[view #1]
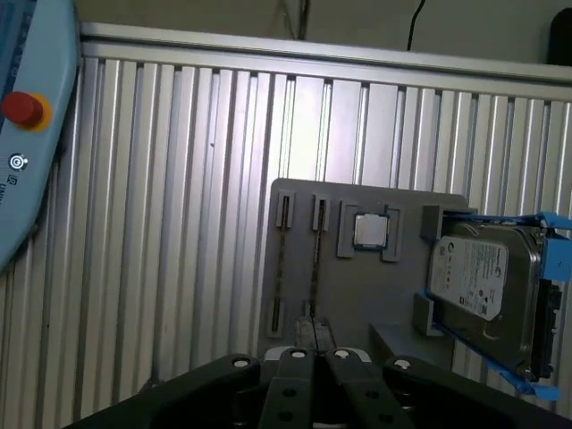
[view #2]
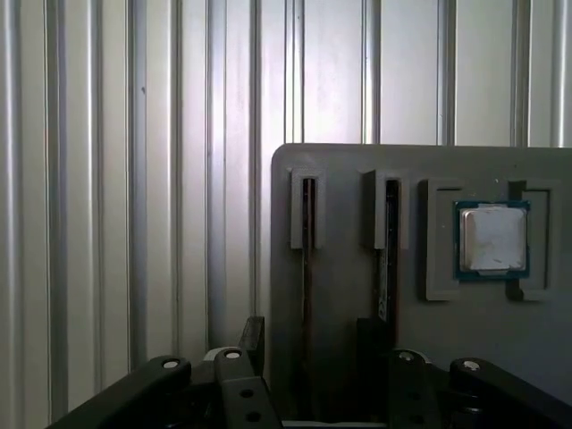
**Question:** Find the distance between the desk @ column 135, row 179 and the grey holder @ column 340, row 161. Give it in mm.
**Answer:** 102 millimeters

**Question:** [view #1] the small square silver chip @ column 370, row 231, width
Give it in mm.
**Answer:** 34 millimeters

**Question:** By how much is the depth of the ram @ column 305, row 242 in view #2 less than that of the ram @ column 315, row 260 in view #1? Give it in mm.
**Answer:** 210 millimeters

